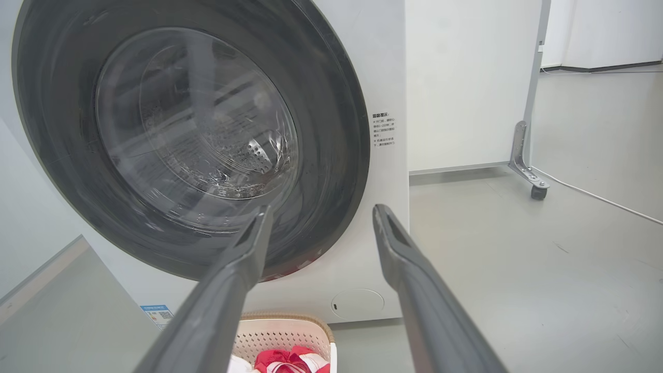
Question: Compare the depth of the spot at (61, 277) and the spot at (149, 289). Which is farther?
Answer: I think the spot at (61, 277).

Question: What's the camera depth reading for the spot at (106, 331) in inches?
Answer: Maybe 29.5 inches.

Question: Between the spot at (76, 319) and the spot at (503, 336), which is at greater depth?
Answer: Looks like the spot at (76, 319).

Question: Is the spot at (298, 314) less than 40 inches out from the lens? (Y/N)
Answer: Y

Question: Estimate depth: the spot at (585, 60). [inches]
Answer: About 89.9 inches from the camera.

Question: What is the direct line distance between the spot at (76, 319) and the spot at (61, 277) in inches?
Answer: Looks like 15.9 inches.

